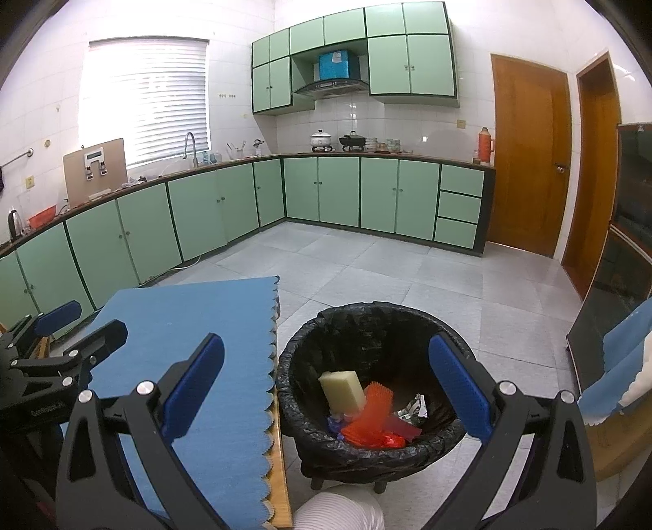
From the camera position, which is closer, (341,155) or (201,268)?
(201,268)

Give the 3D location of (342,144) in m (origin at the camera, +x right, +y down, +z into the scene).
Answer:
(0.150, -1.220, 2.273)

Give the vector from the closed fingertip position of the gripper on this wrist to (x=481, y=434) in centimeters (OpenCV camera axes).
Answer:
(5.3, 2.2, -6.9)

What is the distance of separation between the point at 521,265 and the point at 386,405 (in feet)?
6.527

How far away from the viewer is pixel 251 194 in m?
2.277

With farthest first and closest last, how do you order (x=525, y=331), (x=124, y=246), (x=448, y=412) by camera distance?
(x=124, y=246) → (x=525, y=331) → (x=448, y=412)

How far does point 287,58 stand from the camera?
1.983 meters

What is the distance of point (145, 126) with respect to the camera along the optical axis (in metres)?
1.532

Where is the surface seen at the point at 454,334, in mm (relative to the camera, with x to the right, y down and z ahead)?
(238, 128, 417)

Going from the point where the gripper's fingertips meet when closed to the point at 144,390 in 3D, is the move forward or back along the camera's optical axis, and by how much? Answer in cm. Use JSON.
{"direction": "back", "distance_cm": 6.8}

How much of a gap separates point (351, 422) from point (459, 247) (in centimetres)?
188.6

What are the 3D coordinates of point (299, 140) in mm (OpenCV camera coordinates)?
(-352, -1590, 2837)

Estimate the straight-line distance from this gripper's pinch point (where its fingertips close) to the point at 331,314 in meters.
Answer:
0.366

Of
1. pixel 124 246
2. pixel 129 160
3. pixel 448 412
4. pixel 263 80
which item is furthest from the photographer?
pixel 263 80

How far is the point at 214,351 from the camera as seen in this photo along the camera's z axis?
0.099m

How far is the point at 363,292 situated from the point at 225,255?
1265mm

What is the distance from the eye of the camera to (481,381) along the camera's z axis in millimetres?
73

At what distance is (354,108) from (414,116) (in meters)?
0.675

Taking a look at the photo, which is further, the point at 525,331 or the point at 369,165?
the point at 369,165

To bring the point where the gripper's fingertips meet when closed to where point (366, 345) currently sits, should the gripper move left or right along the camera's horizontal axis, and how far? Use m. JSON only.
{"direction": "right", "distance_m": 0.081}

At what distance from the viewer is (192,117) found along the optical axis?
1.914 metres

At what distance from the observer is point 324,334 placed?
48.1 centimetres

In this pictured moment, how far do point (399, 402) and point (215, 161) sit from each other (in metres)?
2.677

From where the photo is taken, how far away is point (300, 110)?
2.563 metres

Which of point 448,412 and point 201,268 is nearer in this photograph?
point 448,412

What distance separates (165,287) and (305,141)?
2715 millimetres

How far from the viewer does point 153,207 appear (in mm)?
1467
